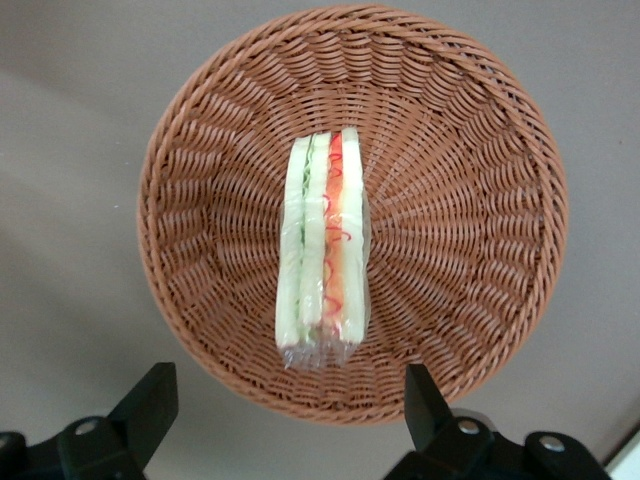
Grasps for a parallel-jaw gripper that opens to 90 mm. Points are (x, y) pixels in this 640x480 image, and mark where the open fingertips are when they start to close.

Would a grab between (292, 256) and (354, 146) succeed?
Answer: No

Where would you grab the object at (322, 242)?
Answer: [[269, 275], [377, 288]]

